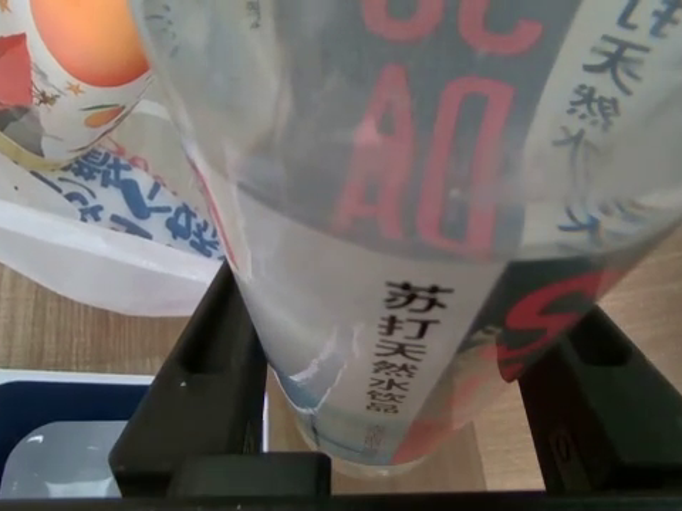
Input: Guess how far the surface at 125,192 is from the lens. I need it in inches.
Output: About 9.3 inches.
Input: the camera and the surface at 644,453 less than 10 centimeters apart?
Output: yes
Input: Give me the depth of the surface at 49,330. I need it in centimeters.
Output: Approximately 19.6 centimeters.
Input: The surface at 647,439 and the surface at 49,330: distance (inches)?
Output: My estimate is 8.3 inches.
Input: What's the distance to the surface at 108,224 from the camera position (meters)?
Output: The camera is 0.223 meters from the surface at 108,224.
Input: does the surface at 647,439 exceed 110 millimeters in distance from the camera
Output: no
